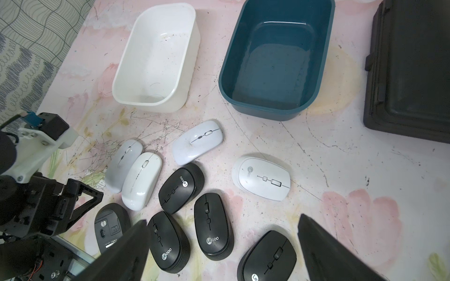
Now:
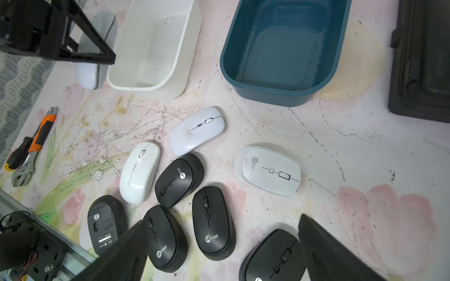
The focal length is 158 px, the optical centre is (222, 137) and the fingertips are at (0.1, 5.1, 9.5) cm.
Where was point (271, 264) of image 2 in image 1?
[266, 262]
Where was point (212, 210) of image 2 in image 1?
[212, 215]
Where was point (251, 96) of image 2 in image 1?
[246, 111]
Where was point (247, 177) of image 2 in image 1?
[243, 185]
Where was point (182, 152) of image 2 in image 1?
[184, 162]
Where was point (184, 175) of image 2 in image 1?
[186, 183]
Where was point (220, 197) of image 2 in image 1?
[219, 202]
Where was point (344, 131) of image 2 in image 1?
[327, 143]
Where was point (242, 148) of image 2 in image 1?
[238, 158]
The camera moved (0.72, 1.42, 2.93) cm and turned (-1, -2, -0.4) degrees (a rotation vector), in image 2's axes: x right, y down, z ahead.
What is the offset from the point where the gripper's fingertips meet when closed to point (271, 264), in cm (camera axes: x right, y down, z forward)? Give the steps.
Same point in image 1: (266, 262)
Lens distortion: small
Without the rotation = (266, 262) rotated by (1, 2, 0.4) degrees = (270, 259)
Disparity in y = 259 − 264 = -5 px, too small to triangulate
Depth ≈ 20.5 cm
Right of the camera ≈ 6.4 cm
Down from the camera ≈ 15.4 cm
Offset = (right, down, depth) − fingertips = (6.4, 15.4, 20.5) − (0.1, 5.1, 9.5) = (6.3, 10.3, 11.0) cm
Between the fingers? no
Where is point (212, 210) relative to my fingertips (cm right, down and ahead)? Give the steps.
Same point in image 1: (212, 215)
Lens distortion: small
Without the rotation = (212, 215) rotated by (1, 2, 0.4) degrees = (217, 211)
Disparity in x = 217 − 212 = 5 px, too small to triangulate
Depth ≈ 23.9 cm
Right of the camera ≈ -1.5 cm
Down from the camera ≈ 10.3 cm
Offset = (right, down, depth) − fingertips = (-1.5, 10.3, 23.9) − (0.1, 5.1, 9.5) = (-1.6, 5.2, 14.4) cm
Between the fingers? no
